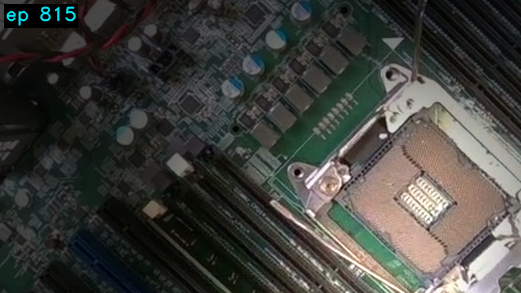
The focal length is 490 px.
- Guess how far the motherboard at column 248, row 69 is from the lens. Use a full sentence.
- Measured from the camera, the motherboard at column 248, row 69 is 197 mm away.
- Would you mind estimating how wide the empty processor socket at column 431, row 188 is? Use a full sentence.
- The true width of the empty processor socket at column 431, row 188 is 57 mm.
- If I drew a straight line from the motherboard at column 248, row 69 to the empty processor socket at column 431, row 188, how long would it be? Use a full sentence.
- Measured in 3D, the distance from the motherboard at column 248, row 69 to the empty processor socket at column 431, row 188 is 92 mm.
